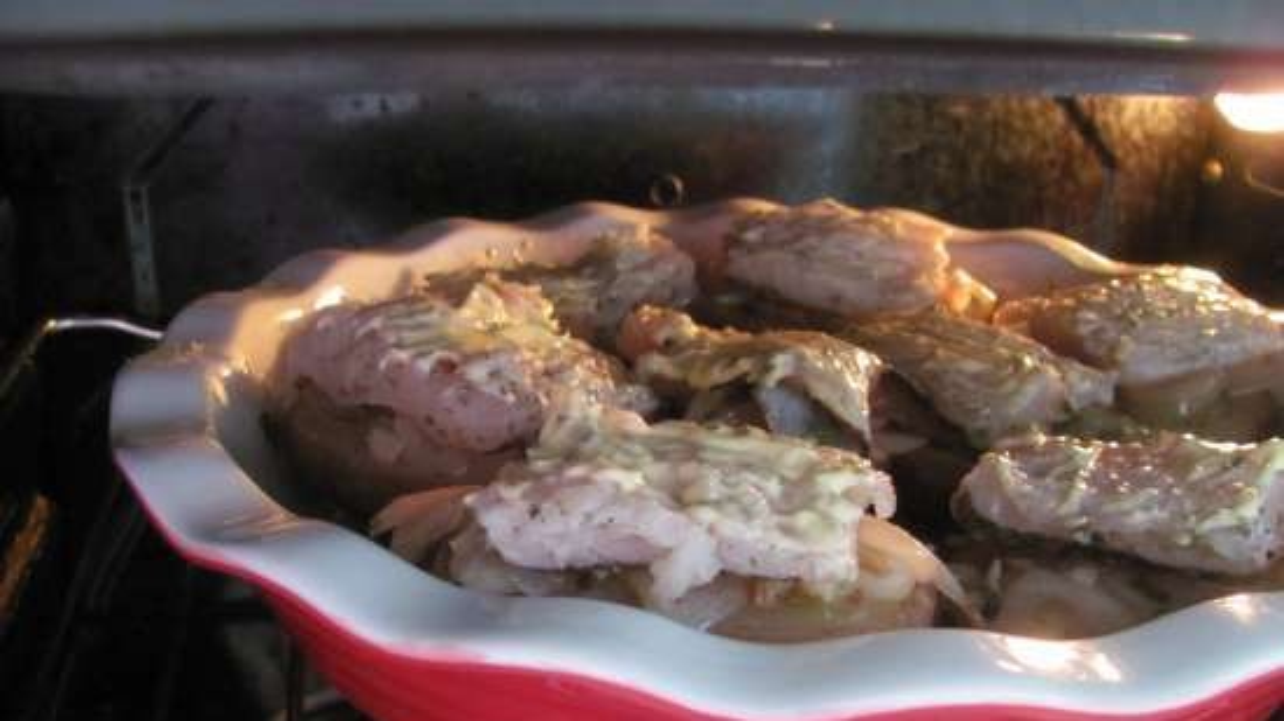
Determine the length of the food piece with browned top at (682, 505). 9.0cm
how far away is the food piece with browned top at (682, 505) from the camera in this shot 50.8cm
